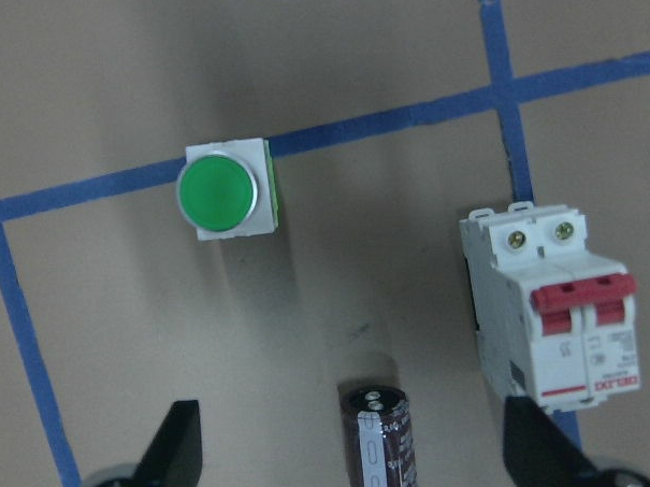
What advance is still needed to bring the fingertips level with the capacitor seen at column 379, row 437?
4.9 centimeters.
Compute the x-y correction (gripper frame, no approach) needed to point the gripper at the green-capped push button seen at column 221, row 190.
Left 4.2 centimeters and up 7.0 centimeters.
Operator question: how far should I jog the arm left/right and up/down to center on the capacitor seen at column 379, row 437?
Right 1.8 centimeters and down 3.6 centimeters.
Give the along-axis distance from the fingertip plane to the green-capped push button seen at column 221, row 190.
1.3 centimeters.
